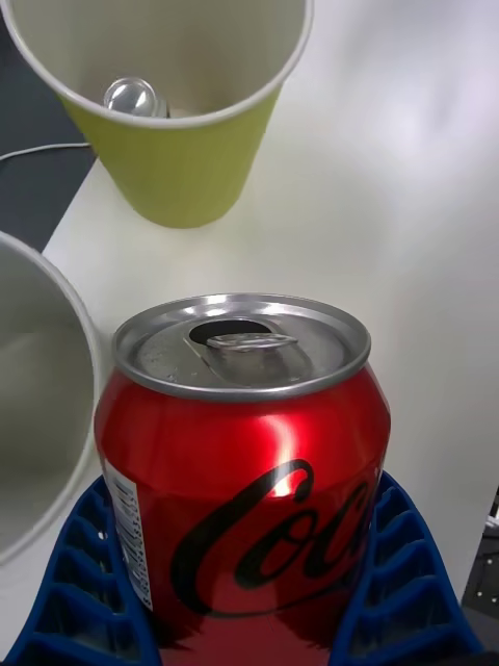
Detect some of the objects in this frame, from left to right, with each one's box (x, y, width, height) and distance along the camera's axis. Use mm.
- white bucket: [0, 233, 103, 332]; 454 mm
- green bucket: [0, 0, 313, 227]; 425 mm

